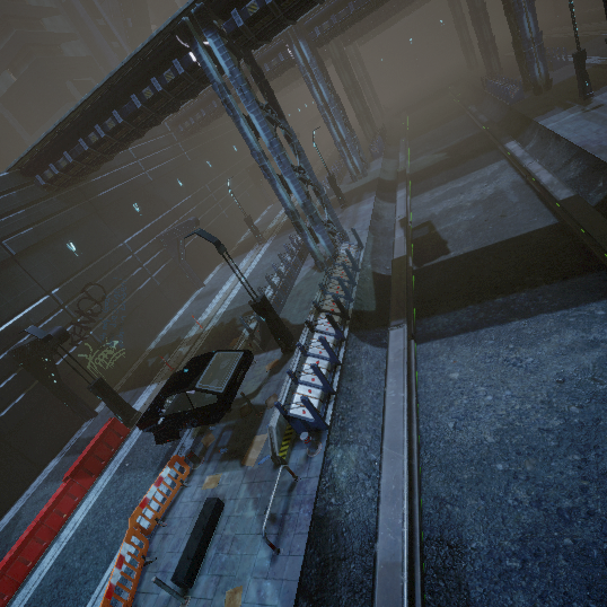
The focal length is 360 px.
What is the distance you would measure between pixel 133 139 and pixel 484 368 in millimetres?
19101

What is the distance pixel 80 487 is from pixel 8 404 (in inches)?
246

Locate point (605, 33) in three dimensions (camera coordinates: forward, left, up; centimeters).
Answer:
(2849, -2483, 2226)

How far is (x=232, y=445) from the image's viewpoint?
11433 millimetres

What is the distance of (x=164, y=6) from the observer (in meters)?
59.3

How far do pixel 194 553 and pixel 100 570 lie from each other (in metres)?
3.72

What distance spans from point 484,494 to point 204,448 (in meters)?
8.23

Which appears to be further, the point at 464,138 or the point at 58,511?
the point at 464,138

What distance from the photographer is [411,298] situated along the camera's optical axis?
47.2 ft

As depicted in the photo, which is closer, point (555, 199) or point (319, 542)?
point (319, 542)

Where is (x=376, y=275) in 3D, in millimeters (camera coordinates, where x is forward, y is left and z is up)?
(16869, -3429, 1340)

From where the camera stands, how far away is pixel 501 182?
19001mm

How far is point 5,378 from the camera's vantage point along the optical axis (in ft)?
53.9

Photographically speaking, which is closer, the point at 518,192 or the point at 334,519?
the point at 334,519

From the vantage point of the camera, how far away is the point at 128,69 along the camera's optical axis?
50.1ft

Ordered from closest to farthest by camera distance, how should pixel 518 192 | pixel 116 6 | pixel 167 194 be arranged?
pixel 518 192, pixel 167 194, pixel 116 6

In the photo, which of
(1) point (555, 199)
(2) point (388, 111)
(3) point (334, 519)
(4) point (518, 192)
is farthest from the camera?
(2) point (388, 111)

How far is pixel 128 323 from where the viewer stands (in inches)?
884

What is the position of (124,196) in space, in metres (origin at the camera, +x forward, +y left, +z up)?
(24.68, 12.31, 7.42)

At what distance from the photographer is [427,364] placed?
11472 millimetres

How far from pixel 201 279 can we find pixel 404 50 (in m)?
70.7

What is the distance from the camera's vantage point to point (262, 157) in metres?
15.8

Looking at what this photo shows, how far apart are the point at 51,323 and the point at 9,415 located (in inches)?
180
